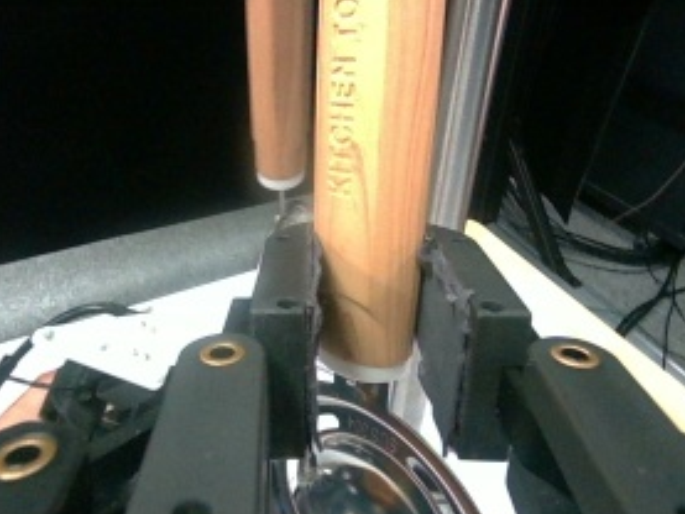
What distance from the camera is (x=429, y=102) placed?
91 millimetres

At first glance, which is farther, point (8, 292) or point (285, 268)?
point (8, 292)

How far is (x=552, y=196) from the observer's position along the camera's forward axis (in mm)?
1595

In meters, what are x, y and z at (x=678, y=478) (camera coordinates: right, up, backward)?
(0.032, -0.021, -0.054)

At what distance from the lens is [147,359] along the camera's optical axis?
30.3 cm

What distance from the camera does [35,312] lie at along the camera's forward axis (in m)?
1.356

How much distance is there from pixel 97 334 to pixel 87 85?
100.8 cm

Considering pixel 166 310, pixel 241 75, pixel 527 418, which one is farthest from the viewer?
pixel 241 75

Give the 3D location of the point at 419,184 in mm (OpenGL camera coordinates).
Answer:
(13, 13, -95)

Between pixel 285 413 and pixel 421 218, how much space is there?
42 millimetres

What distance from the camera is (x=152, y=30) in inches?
43.27

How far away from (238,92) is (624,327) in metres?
1.162

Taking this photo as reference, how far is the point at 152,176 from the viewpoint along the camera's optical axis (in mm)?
1328

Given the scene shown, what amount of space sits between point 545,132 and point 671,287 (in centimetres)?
57.3

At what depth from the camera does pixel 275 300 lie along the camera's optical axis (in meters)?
0.078

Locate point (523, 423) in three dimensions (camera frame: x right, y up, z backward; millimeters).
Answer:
(24, -22, -74)

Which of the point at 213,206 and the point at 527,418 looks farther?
the point at 213,206

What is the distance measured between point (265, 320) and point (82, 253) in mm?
1617

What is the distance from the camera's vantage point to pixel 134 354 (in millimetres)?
297

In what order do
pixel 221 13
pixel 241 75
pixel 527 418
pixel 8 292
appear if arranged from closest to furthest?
pixel 527 418 < pixel 221 13 < pixel 241 75 < pixel 8 292

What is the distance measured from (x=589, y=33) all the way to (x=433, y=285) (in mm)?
1434

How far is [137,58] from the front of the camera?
112.2cm

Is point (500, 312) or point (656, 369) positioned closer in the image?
point (500, 312)
